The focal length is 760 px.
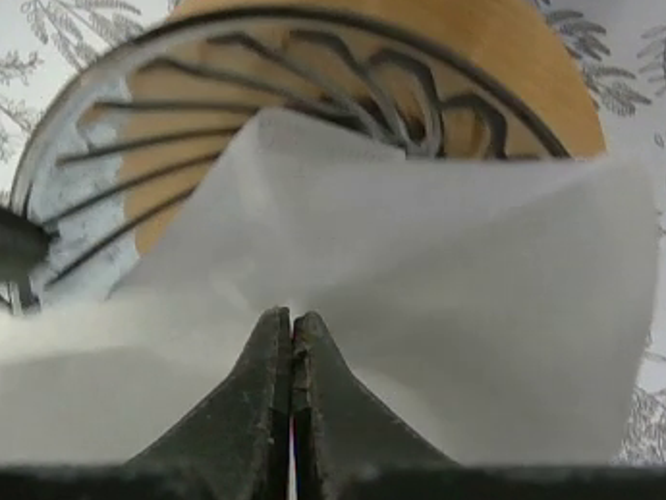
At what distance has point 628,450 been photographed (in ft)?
1.069

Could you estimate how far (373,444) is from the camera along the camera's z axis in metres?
0.084

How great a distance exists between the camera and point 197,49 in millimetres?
118

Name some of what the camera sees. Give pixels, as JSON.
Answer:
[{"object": "wire dripper", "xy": [248, 93]}, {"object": "coffee filter", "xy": [460, 286]}]

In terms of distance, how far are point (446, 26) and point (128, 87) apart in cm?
7.1

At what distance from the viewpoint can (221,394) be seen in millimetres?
101

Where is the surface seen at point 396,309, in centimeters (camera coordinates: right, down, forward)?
(1.1, 1.1, 13.8)

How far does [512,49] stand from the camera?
0.526ft

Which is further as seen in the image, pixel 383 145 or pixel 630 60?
pixel 630 60

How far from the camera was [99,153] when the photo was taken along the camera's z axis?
0.445 ft

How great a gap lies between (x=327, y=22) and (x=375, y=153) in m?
0.024

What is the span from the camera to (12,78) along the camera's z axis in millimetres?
302

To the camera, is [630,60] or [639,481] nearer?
[639,481]

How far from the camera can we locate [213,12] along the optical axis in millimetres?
112

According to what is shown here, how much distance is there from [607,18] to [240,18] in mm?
180

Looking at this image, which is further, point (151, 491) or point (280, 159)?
point (280, 159)

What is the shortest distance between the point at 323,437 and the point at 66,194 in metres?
0.077

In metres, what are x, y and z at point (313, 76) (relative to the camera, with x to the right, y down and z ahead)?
(-0.003, -0.028, 0.121)
